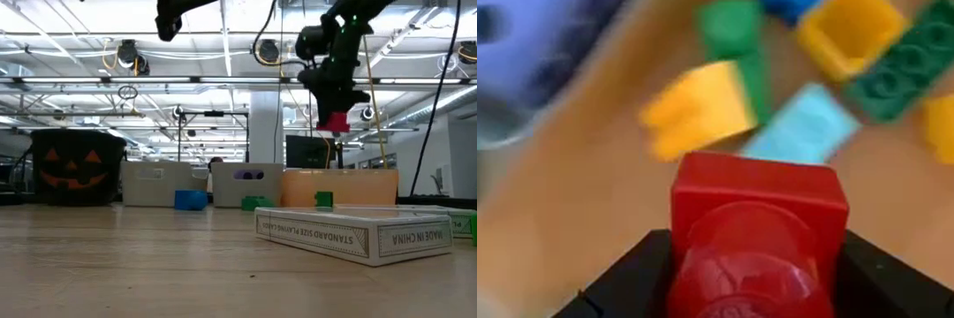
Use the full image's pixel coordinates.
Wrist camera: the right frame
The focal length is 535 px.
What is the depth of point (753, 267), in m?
0.076
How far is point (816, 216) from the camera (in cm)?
9.0
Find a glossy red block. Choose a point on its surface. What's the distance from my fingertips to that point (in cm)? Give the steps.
Where the fingertips would meet: pixel (745, 251), depth ~ 10.9 cm
Glossy red block: pixel (756, 292), depth ~ 7.5 cm
Ahead = object depth - fingertip depth = 7.5 - 10.9 = -3.4 cm
Right of the fingertips ~ -0.2 cm
Down from the fingertips ~ 0.0 cm
Straight-line distance = sqrt(ahead**2 + right**2 + down**2) = sqrt((-3.4)**2 + (-0.2)**2 + 0.0**2) = 3.4 cm
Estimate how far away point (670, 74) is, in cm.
28.8
